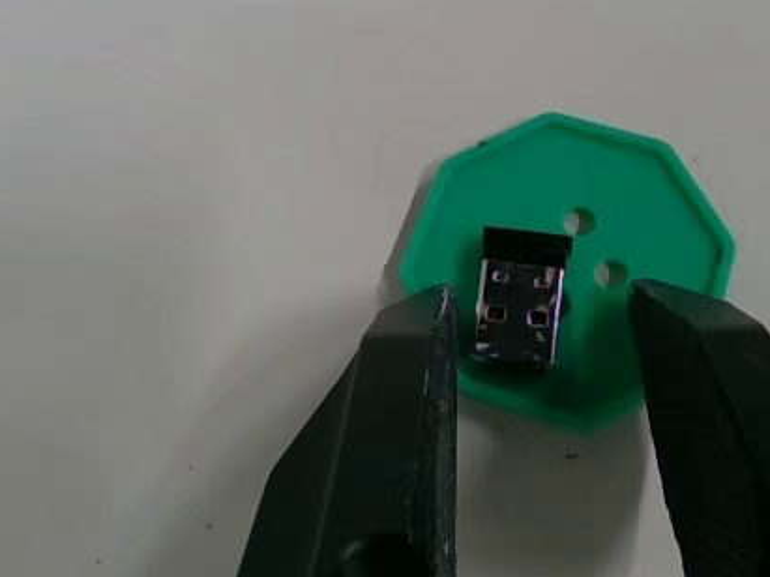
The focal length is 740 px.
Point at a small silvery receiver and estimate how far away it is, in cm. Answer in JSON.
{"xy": [525, 304], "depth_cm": 10.1}
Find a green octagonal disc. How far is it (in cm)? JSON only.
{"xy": [566, 268], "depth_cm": 10.6}
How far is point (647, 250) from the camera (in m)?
0.11
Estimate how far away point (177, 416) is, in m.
0.10
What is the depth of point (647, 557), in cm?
9.3
